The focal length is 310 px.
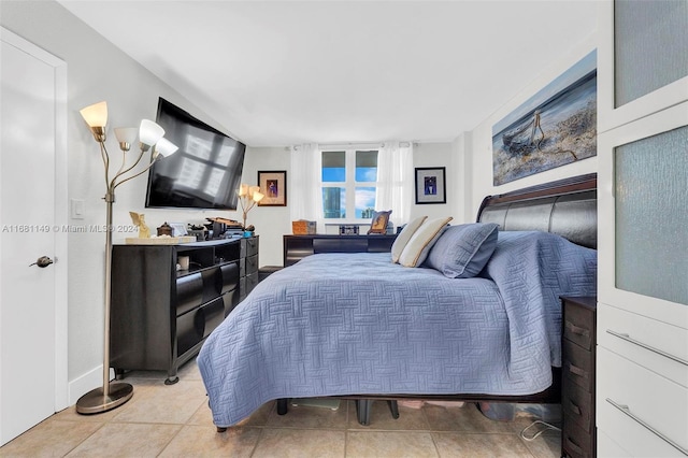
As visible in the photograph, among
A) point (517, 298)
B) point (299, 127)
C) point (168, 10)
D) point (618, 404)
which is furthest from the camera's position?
point (299, 127)

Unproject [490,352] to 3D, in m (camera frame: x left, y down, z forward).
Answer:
(-0.66, 0.55, 1.37)

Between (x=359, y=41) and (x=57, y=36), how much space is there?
5.84 feet

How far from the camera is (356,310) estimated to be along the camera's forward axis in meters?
1.42

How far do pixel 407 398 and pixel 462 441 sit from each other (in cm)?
35

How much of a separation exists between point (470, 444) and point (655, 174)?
133cm

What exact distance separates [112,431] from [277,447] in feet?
2.86

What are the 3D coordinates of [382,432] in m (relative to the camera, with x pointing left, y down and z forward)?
(-0.19, 1.01, 1.52)

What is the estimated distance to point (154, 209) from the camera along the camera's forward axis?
103 inches

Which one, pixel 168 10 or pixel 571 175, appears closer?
pixel 168 10

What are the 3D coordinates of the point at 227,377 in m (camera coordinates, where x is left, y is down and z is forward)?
(0.51, 0.65, 1.34)

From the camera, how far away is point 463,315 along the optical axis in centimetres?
138

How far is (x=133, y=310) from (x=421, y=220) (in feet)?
7.59

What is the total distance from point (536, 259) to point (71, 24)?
2896 millimetres

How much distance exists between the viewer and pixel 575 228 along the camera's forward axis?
181 centimetres

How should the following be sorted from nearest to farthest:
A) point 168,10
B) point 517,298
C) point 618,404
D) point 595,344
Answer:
point 618,404
point 595,344
point 517,298
point 168,10

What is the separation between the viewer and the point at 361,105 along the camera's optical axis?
3203 millimetres

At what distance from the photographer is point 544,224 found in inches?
82.8

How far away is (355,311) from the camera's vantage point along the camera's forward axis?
142 cm

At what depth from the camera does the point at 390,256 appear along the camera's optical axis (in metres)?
2.80

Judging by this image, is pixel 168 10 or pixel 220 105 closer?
pixel 168 10

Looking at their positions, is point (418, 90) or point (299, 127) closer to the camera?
point (418, 90)

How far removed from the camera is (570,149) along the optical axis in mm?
2203
